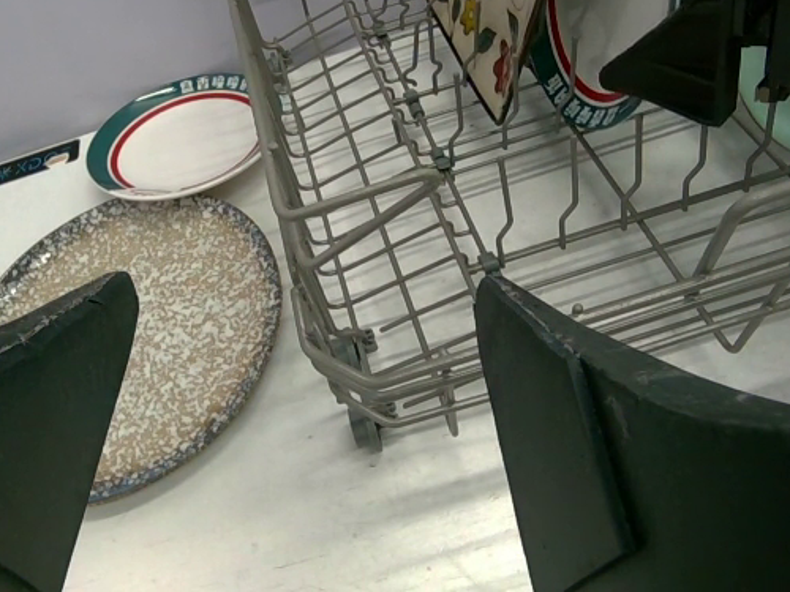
Q1. Tell me the sideways distance I'd have to cover to line up with the dish rack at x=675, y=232.
A1. Estimate: 26.0 cm right.

Q2. Find the depth of the speckled grey plate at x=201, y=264.
A2. It's about 52.7 cm away.

Q3. Give me the side offset to the speckled grey plate, measured from the fingertips.
A3. 10.1 cm left or so.

Q4. What's the forward offset of the dish rack from the fingertips along the tool axis?
A4. The dish rack: 19.7 cm.

